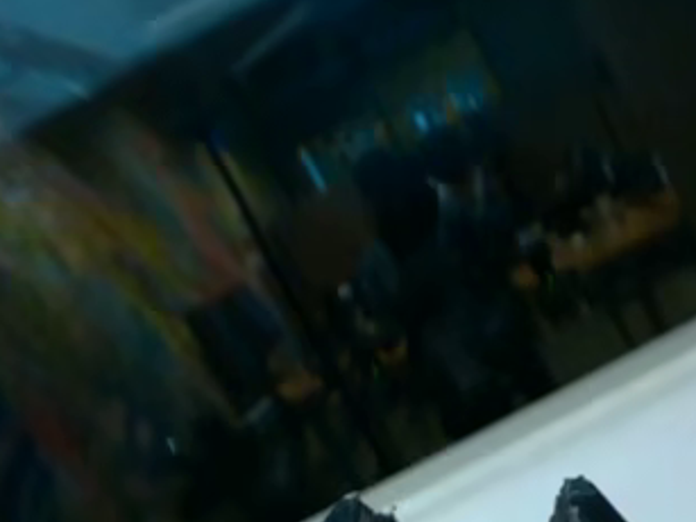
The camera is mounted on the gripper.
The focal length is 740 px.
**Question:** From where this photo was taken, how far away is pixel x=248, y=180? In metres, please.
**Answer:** 2.49 m

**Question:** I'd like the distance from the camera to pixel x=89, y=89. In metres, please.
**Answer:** 2.50 m

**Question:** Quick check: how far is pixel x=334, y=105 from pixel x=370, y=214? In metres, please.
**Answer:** 0.37 m

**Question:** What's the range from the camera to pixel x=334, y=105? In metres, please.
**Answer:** 2.45 m

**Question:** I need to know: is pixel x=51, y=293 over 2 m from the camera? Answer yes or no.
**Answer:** yes

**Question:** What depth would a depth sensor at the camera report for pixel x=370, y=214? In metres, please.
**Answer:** 2.46 m

